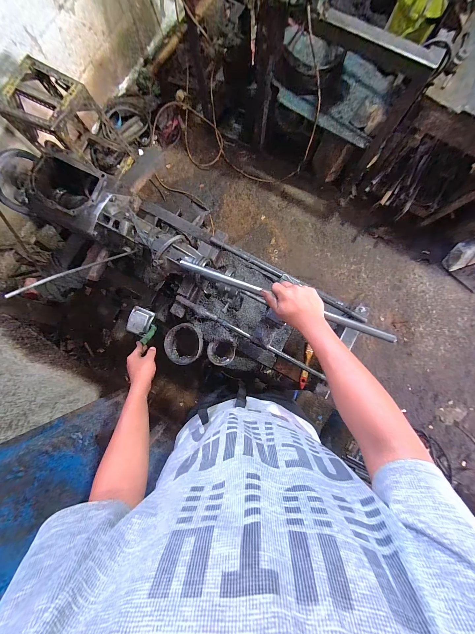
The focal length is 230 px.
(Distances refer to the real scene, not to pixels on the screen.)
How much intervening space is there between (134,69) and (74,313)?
1561mm

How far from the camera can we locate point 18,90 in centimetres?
90.6

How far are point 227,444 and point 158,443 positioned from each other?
0.900m

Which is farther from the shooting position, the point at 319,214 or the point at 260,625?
the point at 319,214

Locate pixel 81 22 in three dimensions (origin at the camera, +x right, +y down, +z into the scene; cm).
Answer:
(-76.1, -143.5, 112.0)

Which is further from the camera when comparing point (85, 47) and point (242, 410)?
point (85, 47)

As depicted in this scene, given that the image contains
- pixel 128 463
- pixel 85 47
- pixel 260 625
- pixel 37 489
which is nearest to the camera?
pixel 260 625

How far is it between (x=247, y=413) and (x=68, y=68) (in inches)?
71.99

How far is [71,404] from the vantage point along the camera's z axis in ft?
3.367

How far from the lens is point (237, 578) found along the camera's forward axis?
0.182 m

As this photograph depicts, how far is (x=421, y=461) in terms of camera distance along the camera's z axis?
28.2 centimetres

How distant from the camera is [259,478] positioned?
0.273 meters

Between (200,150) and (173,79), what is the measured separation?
24.36 inches

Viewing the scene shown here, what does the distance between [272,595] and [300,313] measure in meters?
0.357

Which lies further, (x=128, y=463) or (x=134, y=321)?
(x=134, y=321)

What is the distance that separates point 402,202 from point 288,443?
1.392 meters

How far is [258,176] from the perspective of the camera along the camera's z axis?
1.468m

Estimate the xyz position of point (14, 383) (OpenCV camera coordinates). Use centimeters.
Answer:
(-90.8, 27.1, 93.4)

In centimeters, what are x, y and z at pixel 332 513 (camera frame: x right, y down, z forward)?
(10.0, 20.7, 24.2)

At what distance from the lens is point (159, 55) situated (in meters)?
1.516

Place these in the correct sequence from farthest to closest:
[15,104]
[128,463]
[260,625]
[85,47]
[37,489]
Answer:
1. [85,47]
2. [15,104]
3. [37,489]
4. [128,463]
5. [260,625]

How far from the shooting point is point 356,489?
0.288 meters

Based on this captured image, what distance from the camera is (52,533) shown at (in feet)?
0.941
